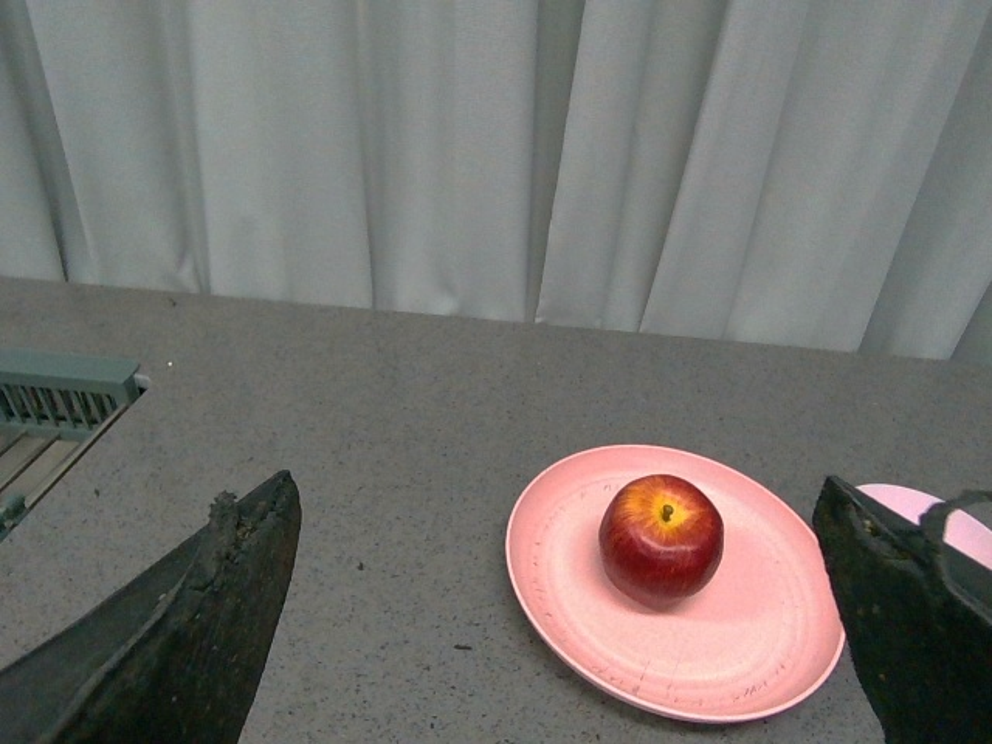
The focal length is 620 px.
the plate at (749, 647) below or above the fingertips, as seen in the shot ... below
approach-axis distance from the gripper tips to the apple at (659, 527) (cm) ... 20.8
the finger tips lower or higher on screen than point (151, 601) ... higher
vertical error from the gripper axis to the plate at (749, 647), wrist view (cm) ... down by 27.7
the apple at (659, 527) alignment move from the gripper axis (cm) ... right by 9.2 and down by 20.3
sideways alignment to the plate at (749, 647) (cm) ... right by 15.3
